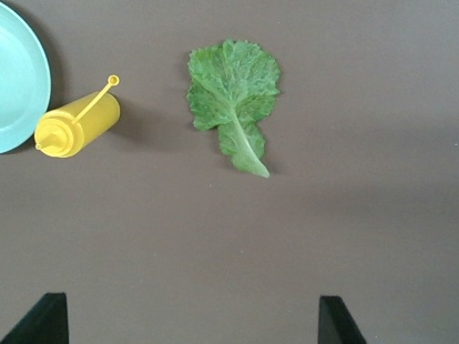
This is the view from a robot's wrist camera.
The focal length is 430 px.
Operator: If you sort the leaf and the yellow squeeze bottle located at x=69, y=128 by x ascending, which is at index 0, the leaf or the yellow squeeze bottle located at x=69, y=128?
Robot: the yellow squeeze bottle
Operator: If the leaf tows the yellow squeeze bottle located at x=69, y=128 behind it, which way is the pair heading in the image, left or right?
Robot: right
